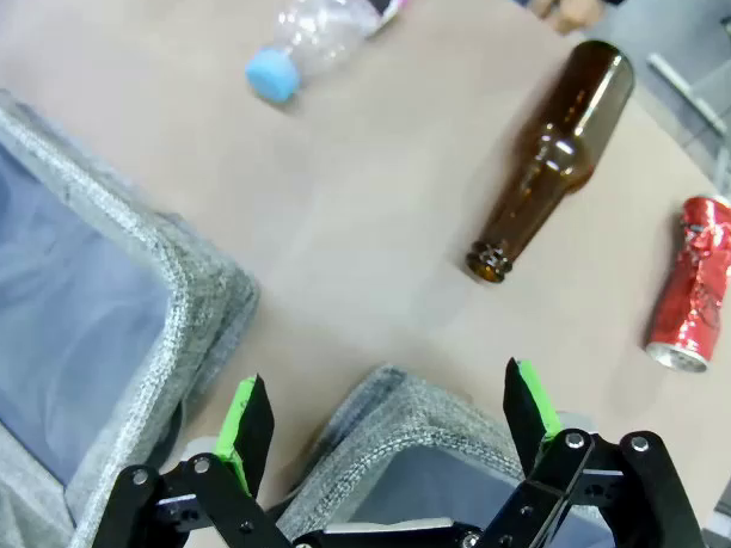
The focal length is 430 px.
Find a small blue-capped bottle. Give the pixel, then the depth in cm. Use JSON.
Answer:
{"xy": [323, 24], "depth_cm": 25.2}

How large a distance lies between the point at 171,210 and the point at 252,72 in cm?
9.7

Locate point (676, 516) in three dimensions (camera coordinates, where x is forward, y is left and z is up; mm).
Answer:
(62, -63, -49)

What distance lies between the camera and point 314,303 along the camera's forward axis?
24.0 centimetres

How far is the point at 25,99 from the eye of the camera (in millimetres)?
226

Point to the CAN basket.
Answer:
[399, 419]

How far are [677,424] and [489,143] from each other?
0.26m

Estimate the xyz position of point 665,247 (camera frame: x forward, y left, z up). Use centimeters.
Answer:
(27.4, -22.8, 2.1)

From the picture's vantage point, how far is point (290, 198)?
0.798 feet

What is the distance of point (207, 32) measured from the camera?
0.24 metres

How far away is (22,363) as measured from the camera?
0.21 metres

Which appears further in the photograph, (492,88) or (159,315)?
(492,88)

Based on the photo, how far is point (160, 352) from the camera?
13.3 centimetres

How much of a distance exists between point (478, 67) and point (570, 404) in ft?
0.76

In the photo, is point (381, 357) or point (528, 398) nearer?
point (528, 398)

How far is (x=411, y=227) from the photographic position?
25.0cm

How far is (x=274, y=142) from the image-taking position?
0.24m

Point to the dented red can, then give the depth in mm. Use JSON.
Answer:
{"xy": [694, 285], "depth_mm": 252}

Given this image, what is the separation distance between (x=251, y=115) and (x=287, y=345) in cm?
13.8

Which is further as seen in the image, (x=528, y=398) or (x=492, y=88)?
(x=492, y=88)
